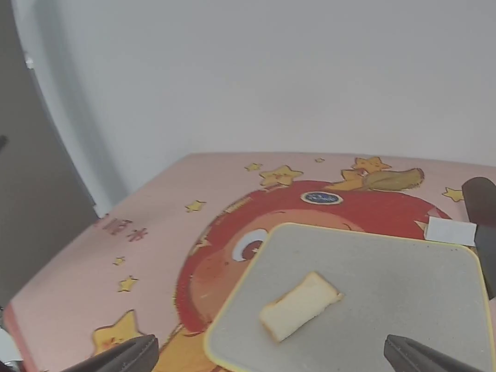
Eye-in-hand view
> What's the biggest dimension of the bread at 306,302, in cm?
7.6cm
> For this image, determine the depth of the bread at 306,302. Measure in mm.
223mm
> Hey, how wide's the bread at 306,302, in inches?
1.3in
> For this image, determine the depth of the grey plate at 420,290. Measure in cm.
21.2cm
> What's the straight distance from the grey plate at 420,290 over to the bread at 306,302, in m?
0.116m
